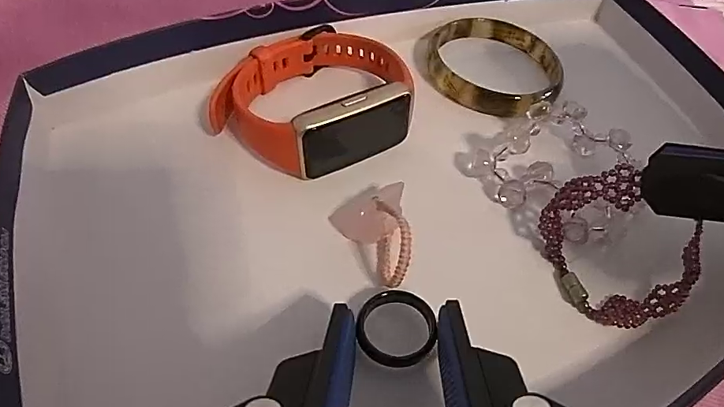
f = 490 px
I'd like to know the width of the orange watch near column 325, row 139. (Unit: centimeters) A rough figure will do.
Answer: roughly 7 cm
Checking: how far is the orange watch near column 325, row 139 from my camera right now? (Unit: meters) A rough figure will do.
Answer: About 0.15 m from the camera.
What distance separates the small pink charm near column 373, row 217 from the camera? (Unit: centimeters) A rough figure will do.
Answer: About 15 cm from the camera.
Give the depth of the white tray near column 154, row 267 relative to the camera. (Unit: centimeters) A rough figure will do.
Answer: Maybe 13 cm.
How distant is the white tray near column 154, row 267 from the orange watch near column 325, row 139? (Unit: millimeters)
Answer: I get 67 mm.
